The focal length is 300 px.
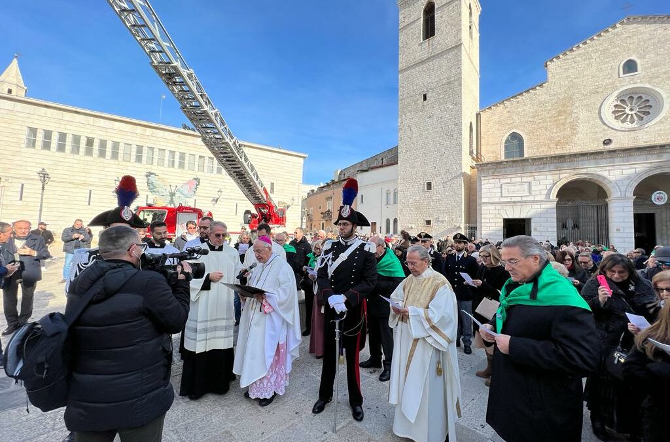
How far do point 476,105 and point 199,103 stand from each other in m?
21.9

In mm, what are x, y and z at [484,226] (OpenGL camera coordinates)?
(9364, -328, -18672)

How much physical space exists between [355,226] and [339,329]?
1187mm

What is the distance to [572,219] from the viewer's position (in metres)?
18.5

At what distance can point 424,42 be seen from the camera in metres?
24.0

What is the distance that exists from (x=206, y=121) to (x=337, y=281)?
10920 mm

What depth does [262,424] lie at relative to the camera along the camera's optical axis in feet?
9.48

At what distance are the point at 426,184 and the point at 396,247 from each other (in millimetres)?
16899

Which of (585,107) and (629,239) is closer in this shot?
(629,239)

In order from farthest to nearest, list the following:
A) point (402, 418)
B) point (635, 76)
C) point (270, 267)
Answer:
point (635, 76) > point (270, 267) > point (402, 418)

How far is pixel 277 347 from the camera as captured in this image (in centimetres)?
344

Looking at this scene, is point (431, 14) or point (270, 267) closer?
point (270, 267)

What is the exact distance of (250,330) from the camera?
11.0 feet

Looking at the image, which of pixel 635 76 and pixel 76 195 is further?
pixel 76 195

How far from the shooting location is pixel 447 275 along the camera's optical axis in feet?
18.6

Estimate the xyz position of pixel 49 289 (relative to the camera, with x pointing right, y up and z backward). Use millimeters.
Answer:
(-8128, -1955, -8484)

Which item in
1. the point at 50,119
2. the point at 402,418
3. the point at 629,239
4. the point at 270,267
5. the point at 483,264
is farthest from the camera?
the point at 50,119

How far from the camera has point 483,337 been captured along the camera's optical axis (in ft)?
6.85

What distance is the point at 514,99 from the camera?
74.8 feet

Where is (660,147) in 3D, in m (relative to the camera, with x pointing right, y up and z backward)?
(16.24, 3.66, -14.88)

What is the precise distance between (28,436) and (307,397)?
252 cm

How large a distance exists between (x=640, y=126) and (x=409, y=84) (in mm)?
15323

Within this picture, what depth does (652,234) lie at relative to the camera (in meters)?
18.2
